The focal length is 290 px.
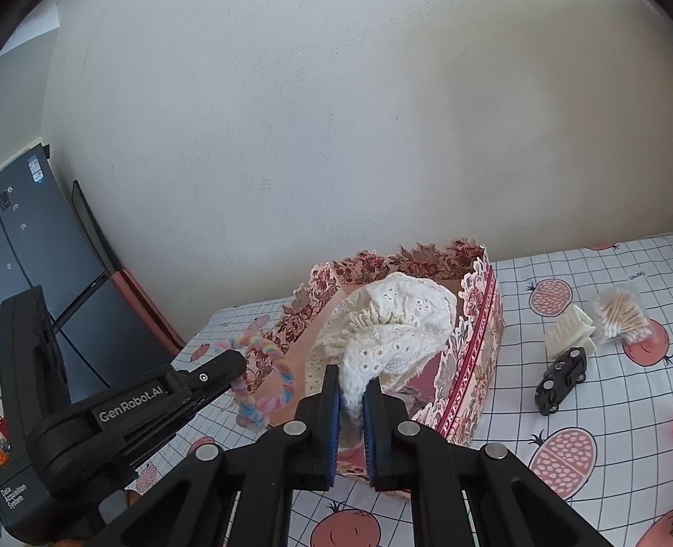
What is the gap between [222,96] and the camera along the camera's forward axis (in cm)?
41.2

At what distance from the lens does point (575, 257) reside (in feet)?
0.966

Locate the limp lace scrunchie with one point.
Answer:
(389, 328)

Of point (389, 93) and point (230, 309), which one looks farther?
point (230, 309)

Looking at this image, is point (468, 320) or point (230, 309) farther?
point (230, 309)

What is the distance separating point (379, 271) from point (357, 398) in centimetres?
23.7

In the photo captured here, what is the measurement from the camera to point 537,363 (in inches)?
8.59

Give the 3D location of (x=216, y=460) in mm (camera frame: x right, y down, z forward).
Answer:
(-33, 49, 58)

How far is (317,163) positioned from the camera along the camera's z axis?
0.421 meters

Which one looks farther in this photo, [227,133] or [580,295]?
[227,133]

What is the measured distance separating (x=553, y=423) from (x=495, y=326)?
0.367 ft

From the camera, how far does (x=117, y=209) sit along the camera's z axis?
701mm

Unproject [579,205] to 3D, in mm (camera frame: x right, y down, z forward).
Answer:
(388, -120, 320)

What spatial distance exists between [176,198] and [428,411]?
683mm

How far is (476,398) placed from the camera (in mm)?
192

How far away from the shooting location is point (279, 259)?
0.565 metres

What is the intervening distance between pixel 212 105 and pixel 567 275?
642 mm

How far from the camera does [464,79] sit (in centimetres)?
31.3
